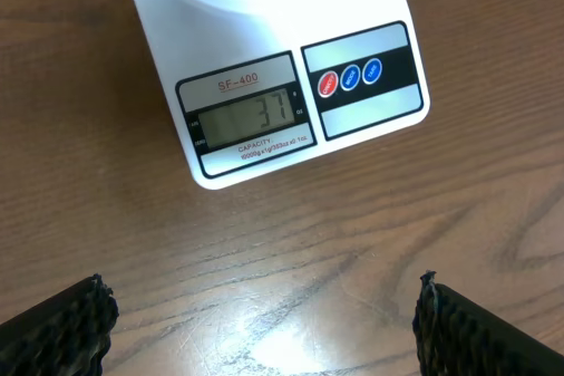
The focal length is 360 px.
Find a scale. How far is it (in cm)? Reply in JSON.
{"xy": [289, 58], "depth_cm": 20.4}
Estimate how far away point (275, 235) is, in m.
0.22
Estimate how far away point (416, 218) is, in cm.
23.6
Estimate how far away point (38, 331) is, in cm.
6.7
